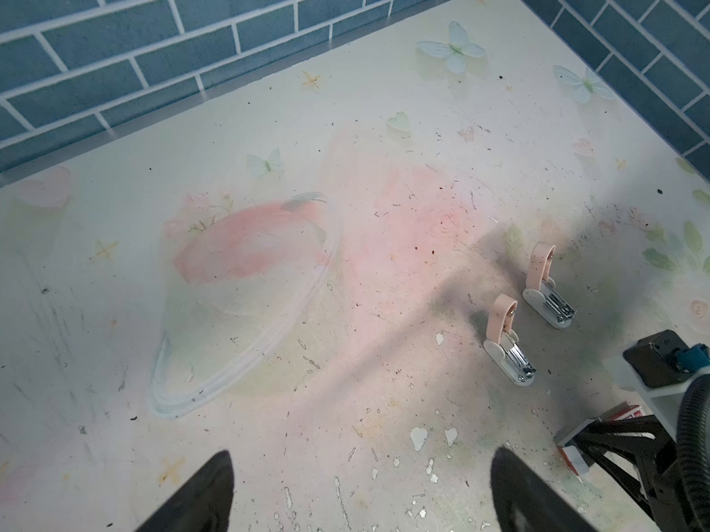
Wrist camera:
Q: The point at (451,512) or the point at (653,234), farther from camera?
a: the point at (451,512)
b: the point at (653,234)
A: b: the point at (653,234)
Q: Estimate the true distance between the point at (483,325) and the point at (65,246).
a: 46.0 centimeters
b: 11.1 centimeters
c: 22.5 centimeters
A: a: 46.0 centimeters
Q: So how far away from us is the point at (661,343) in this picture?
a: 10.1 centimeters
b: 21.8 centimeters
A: b: 21.8 centimeters
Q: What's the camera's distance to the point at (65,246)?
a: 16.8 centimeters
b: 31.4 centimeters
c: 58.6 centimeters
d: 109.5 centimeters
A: b: 31.4 centimeters
